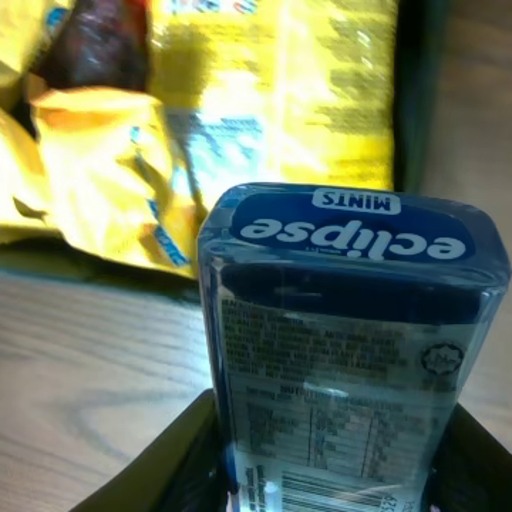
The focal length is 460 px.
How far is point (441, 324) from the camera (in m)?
0.055
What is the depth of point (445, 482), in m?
0.076
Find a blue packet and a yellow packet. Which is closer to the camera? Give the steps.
Blue packet: at (356, 276), depth ≈ 5.4 cm
Yellow packet: at (124, 208), depth ≈ 15.8 cm
Compare the depths: 5.4 < 15.8
Closer: blue packet
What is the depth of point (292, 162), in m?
0.170
